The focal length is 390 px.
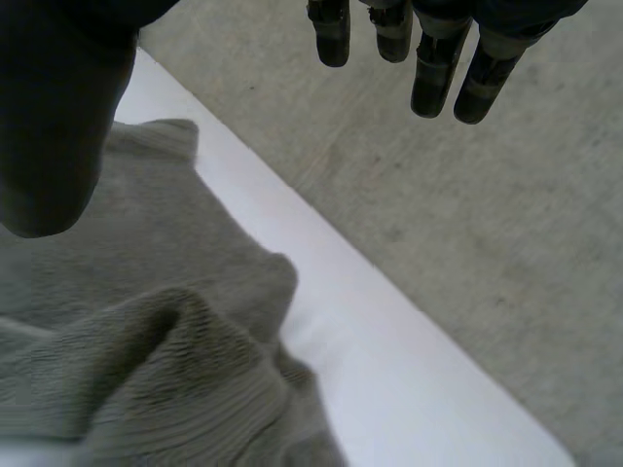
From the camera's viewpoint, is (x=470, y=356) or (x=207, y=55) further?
(x=207, y=55)

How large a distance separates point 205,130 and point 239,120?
0.11 meters

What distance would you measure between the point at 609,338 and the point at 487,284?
0.18m

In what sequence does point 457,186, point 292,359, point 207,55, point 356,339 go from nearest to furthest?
point 292,359 → point 356,339 → point 457,186 → point 207,55

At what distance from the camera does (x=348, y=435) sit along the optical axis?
350mm

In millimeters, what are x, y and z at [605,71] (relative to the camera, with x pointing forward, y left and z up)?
(533, -418, 223)

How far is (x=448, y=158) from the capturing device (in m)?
0.64

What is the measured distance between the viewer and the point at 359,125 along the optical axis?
0.70m

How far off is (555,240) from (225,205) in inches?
19.63

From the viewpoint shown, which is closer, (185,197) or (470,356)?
(185,197)

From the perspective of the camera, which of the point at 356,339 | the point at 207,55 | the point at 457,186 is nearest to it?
the point at 356,339

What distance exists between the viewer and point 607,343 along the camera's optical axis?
0.56 m

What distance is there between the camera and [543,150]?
0.57m

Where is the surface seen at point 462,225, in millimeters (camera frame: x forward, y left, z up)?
(638, -258, 9)

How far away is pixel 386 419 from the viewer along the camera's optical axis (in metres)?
0.40

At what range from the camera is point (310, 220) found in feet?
2.29

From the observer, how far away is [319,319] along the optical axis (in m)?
0.47

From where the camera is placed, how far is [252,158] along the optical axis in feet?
2.55

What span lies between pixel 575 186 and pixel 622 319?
20.4cm

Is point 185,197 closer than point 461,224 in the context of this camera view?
Yes

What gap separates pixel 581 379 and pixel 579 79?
0.45m

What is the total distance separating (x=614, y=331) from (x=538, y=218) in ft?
0.64

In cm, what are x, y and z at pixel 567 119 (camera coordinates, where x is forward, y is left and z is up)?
(55.8, -38.1, 16.4)
